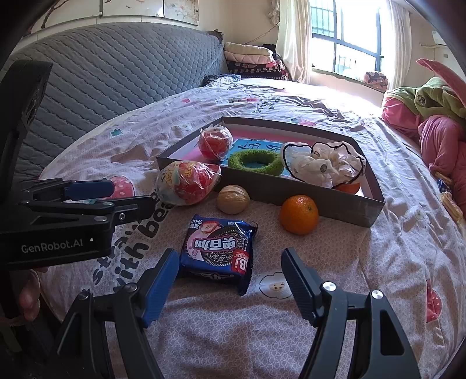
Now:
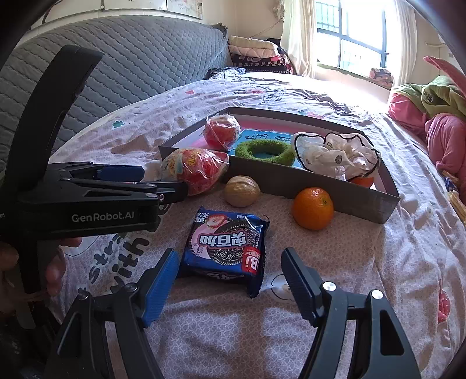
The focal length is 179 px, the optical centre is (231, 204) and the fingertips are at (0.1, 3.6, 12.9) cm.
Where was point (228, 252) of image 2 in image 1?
[219, 255]
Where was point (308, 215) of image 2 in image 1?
[294, 221]
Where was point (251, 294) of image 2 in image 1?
[240, 292]
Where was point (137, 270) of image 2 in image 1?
[137, 272]
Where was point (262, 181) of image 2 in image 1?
[252, 189]
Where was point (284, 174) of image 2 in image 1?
[273, 183]
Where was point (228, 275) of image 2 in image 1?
[220, 275]
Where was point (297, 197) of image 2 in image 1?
[284, 204]
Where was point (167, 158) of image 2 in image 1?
[164, 170]
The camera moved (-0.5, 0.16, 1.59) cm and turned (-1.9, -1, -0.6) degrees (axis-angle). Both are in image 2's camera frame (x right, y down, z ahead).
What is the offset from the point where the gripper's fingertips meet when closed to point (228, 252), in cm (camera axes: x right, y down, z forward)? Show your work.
In image 1: (219, 255)
Lens distortion: small
Corrected for the turn = (219, 255) rotated by (1.9, 1, 0.6) degrees = (222, 248)
Shift in x = 222 − 228 = -6 px, too small to triangulate
Depth by eye ≈ 12.3 cm
Right of the camera = (x − centre x) × depth / focal length = (228 − 231) × 12.3 / 179 = -0.2 cm
Down from the camera = (y − centre y) × depth / focal length = (252 − 204) × 12.3 / 179 = 3.3 cm
From the fingertips = (right, down, depth) − fingertips = (-0.2, 3.3, 12.3) − (0.1, 3.6, 12.9) = (-0.3, -0.3, -0.6) cm
Would closing now pinch that exact spot? yes
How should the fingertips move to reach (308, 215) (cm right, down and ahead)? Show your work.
In image 1: (294, 221)
Lens distortion: too large to triangulate
Depth by eye ≈ 14.3 cm
Right of the camera ≈ 6.6 cm
Down from the camera ≈ 1.0 cm
From the fingertips = (right, down, depth) − fingertips = (6.6, 1.0, 14.3) − (0.1, 3.6, 12.9) = (6.5, -2.6, 1.4) cm
Would closing now pinch that exact spot? no
